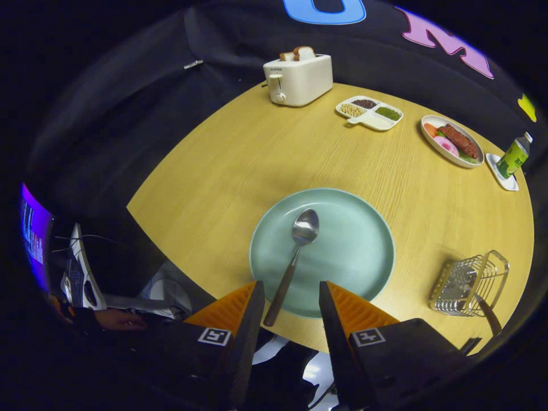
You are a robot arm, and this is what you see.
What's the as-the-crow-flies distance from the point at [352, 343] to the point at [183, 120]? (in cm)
Around 102.5 centimetres, point to point.
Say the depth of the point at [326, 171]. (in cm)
Maybe 33.1 centimetres.
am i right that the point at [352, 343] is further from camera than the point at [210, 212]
no
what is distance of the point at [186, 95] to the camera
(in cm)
That's 67.9 centimetres.
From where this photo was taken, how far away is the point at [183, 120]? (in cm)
Roughly 76.0 centimetres.
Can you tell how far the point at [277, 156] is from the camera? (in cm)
Estimated at 37.8 centimetres.
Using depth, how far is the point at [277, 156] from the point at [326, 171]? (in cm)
They're about 11.1 centimetres apart.
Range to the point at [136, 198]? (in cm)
Around 43.3 centimetres.
